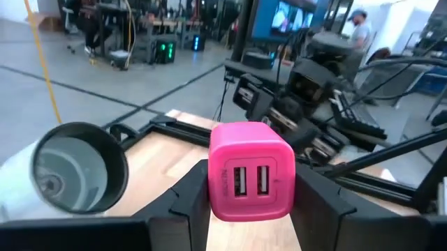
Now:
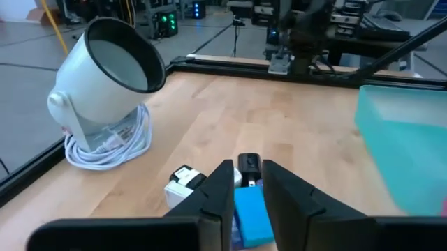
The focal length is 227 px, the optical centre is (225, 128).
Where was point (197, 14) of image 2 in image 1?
[196, 47]
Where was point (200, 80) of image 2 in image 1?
[175, 149]
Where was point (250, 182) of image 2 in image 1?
out of view
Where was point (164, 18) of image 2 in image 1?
[163, 46]
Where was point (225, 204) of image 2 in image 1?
on the gripper
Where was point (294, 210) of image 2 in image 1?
on the gripper
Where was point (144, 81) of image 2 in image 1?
[102, 180]
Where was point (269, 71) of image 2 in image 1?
hidden
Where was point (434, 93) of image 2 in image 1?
hidden
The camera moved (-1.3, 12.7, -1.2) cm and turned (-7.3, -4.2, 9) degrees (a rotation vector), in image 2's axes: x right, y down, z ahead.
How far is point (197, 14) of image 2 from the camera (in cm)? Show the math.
Match in image 1: (196, 47)
Lens distortion: small
Without the rotation = (196, 47) rotated by (7.3, 4.2, -9) degrees = (196, 18)
Shift in y = 18 − 14 = 4 px, too small to triangulate
Depth ≈ 539.8 cm
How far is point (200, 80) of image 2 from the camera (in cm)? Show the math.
Match in image 1: (175, 149)
Lens distortion: small
Without the rotation = (175, 149) rotated by (7.3, 4.2, -9) degrees = (194, 126)
Shift in y = 126 − 80 = 46 px
Pixels from centre = 126 − 128 = -2 px
Depth = (focal length × move down − pixels from centre × move ahead) ÷ shift = (227 × 12.7 − (-2) × (-1.2)) ÷ 46 = (2882.9 − 2.4) ÷ 46 = 2880.5 ÷ 46 = 62.6 cm
